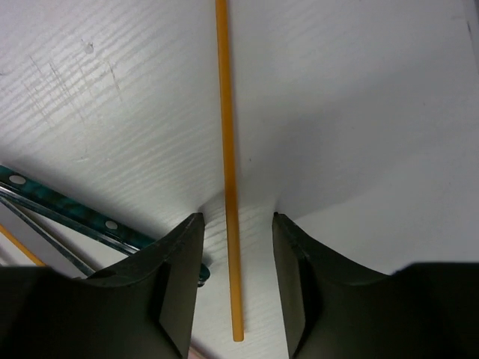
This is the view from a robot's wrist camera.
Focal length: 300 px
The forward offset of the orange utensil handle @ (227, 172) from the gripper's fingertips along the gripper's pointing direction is 1 centimeter.
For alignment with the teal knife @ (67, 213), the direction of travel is left.
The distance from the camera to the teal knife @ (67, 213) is 14 centimeters.
